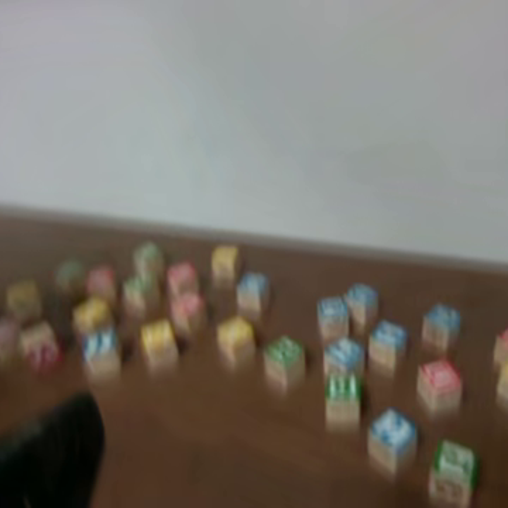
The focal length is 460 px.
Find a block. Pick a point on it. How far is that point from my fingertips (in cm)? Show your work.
Where the fingertips would meet: at (319, 420), depth ≈ 9.5 cm
Block: at (455, 466), depth ≈ 34.2 cm
Forward = object depth - fingertip depth = 34.2 - 9.5 = 24.7 cm
Right of the fingertips ≈ 10.2 cm
Down from the fingertips ≈ 12.7 cm
Distance = √(forward² + right² + down²) = √(24.7² + 10.2² + 12.7²) = 29.6 cm
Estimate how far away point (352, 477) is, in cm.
37.1
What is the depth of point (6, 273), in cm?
66.2
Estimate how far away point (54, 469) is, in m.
0.078
